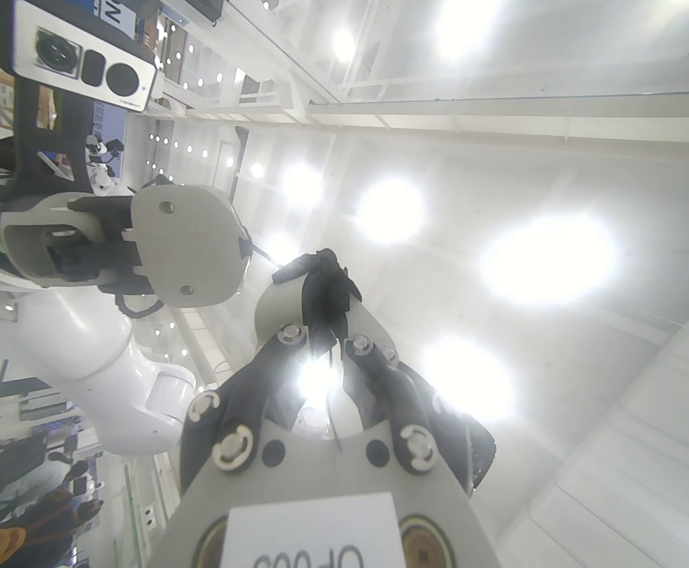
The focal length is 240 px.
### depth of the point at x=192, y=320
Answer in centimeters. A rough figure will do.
601 centimeters.

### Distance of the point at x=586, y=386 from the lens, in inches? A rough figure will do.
145 inches.

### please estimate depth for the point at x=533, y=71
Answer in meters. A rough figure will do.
3.12 meters.

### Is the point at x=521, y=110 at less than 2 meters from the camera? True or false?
False.

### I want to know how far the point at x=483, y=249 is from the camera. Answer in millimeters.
3903 millimeters.

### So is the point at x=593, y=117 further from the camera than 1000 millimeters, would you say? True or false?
True.

